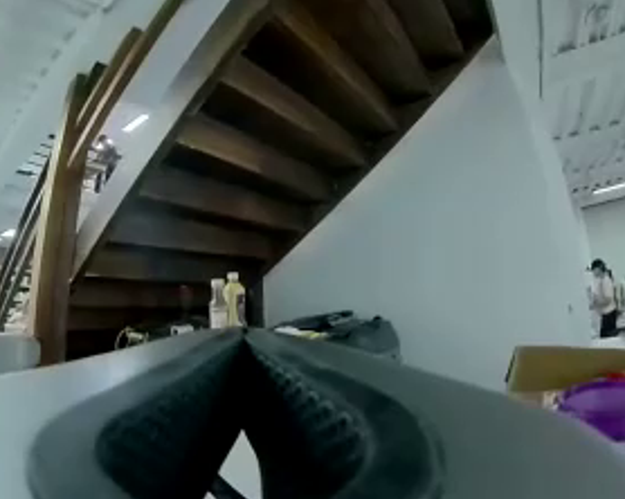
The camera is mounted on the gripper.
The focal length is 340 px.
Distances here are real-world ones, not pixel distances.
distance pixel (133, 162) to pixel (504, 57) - 2.01 m
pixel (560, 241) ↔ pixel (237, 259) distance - 1.83 m
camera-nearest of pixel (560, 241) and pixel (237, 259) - Pixel (560, 241)
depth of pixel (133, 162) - 1.14 m
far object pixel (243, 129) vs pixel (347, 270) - Pixel (347, 270)
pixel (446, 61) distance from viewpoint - 1.71 m
